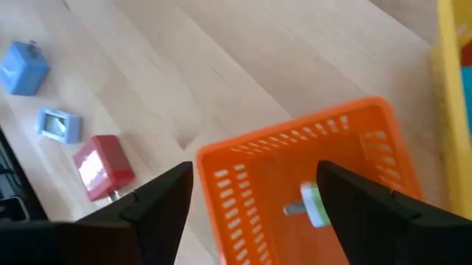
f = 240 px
To center on the orange bin seen at (295, 165), the arm must translate right.
Looking down the gripper's axis, the fingertips are behind the orange bin seen at (295, 165) by 7.0 cm.
